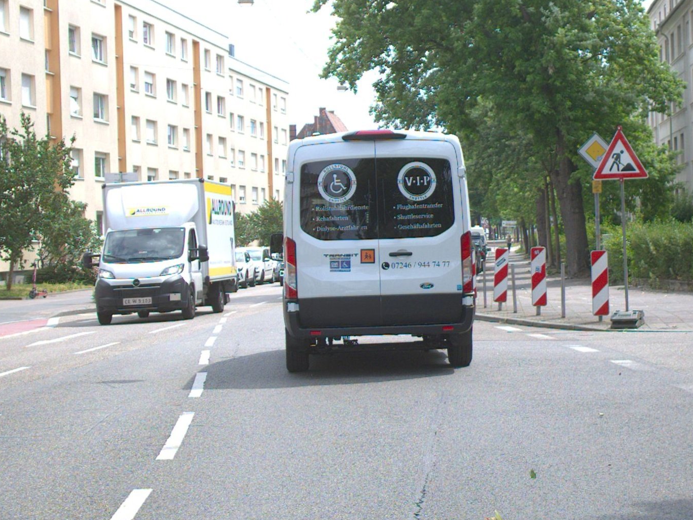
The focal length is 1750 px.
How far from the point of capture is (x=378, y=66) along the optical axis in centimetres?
5828

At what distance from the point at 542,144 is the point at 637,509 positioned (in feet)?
183

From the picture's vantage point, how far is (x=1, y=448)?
12.6 m

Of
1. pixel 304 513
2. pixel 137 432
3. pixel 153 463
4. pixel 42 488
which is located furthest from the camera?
pixel 137 432

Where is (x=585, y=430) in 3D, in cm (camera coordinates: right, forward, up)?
(176, 1283, -125)

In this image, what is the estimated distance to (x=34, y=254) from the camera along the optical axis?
60731 mm

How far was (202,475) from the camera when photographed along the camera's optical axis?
35.9 ft

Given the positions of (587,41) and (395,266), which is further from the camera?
(587,41)

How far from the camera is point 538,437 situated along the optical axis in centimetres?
1254

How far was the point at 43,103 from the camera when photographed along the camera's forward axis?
72.0m

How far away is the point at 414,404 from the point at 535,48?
38.6m

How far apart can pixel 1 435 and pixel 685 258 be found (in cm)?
2869

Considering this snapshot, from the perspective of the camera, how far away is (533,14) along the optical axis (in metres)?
51.7

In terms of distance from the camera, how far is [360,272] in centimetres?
1738

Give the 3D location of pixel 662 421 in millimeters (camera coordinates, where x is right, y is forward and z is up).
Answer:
(2415, 13347, -1230)

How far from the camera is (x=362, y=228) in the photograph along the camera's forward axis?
17.4 meters

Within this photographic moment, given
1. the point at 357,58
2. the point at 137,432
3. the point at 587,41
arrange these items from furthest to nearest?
1. the point at 357,58
2. the point at 587,41
3. the point at 137,432

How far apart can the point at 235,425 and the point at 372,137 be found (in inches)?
184

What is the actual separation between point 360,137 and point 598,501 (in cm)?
830

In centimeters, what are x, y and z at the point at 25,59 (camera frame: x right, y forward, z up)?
(-1286, 7015, 798)

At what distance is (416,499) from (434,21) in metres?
44.1

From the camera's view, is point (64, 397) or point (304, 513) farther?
point (64, 397)
